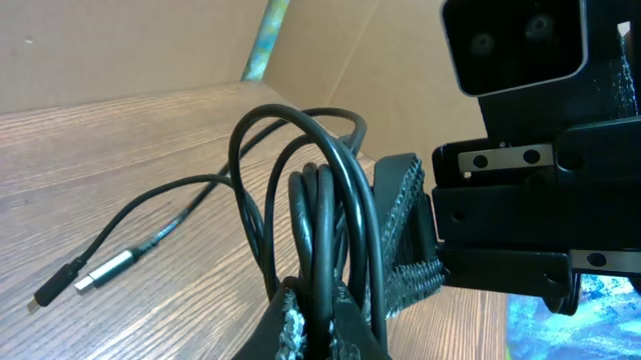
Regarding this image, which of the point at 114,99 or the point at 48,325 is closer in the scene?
the point at 48,325

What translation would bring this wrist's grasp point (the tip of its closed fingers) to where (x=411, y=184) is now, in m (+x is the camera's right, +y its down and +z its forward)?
(0.038, -0.032, 0.041)

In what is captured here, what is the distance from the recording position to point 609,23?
105 mm

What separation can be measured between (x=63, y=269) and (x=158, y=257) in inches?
3.67

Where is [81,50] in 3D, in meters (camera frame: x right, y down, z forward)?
(-0.371, -0.201, 0.498)

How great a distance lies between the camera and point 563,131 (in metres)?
0.12

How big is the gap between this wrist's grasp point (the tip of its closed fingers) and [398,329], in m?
0.43

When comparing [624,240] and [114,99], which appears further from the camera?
[114,99]

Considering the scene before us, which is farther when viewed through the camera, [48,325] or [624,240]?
[48,325]

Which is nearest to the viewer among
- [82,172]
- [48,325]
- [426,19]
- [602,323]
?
[48,325]

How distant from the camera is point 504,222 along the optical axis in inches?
5.57

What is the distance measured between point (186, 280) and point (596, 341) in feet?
2.98

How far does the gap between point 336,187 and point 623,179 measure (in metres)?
0.10

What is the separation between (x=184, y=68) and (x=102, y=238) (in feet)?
1.41

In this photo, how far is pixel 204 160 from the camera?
57.2cm

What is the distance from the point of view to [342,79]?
0.81 metres

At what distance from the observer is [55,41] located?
46.3 centimetres

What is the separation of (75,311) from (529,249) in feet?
1.29

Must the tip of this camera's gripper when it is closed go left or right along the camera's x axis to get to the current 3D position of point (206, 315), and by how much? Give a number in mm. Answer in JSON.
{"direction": "left", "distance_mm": 131}

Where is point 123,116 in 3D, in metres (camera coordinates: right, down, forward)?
(-0.347, -0.112, 0.566)

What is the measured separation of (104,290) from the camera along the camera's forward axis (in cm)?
34.6

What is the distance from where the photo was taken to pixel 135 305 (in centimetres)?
34.8

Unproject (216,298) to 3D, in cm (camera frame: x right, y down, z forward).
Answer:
(-12.6, 14.3, 39.2)

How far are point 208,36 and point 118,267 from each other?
517 mm

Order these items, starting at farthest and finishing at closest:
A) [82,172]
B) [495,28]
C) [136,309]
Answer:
[82,172]
[136,309]
[495,28]

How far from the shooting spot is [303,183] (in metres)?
0.10

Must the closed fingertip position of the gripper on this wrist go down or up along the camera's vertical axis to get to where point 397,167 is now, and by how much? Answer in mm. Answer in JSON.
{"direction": "up", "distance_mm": 39}
